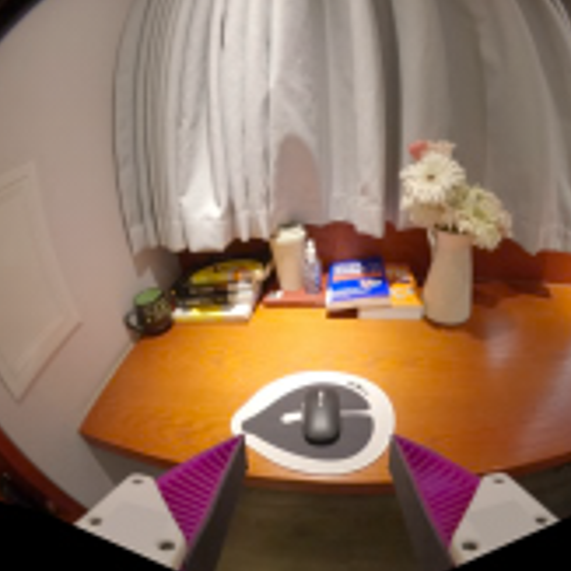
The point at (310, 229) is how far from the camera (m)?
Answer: It's roughly 0.834 m from the lens.
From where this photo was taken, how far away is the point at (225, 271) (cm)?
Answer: Approximately 80.0 cm.
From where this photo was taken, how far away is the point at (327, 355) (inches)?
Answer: That's 23.4 in.
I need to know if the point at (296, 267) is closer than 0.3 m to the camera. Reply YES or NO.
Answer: NO
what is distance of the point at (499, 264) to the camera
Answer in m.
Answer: About 0.756 m.
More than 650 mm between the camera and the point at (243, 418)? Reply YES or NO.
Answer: NO
